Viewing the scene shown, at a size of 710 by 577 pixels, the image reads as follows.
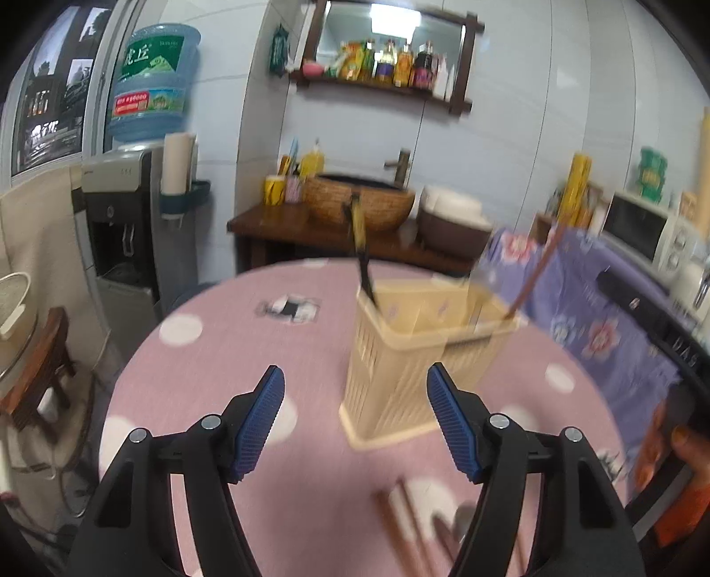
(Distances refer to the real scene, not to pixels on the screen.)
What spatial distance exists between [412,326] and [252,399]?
198 millimetres

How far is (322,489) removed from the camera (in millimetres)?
206

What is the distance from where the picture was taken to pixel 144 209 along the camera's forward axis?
21.18 inches

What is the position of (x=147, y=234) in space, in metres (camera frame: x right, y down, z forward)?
(-0.582, -0.179, 0.584)

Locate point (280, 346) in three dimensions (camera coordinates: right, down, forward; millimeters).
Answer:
(-104, 67, 363)

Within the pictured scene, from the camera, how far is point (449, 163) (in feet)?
3.47

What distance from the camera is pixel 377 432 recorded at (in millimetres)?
246

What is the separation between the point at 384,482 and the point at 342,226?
2.436 feet

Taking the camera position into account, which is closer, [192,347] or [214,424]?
[214,424]

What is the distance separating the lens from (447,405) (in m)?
0.09

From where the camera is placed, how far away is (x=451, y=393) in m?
0.09

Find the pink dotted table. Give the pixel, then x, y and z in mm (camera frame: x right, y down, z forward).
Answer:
(213,355), at (-188, 76, 320)

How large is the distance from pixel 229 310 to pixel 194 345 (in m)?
0.09

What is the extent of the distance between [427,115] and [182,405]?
1.26 metres

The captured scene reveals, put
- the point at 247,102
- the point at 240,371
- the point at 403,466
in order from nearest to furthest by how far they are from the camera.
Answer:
the point at 403,466
the point at 240,371
the point at 247,102

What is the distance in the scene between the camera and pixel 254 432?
0.08m

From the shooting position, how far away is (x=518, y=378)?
1.235 ft

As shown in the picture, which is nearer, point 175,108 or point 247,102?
point 175,108

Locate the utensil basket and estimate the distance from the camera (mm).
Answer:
(400, 351), 175 mm
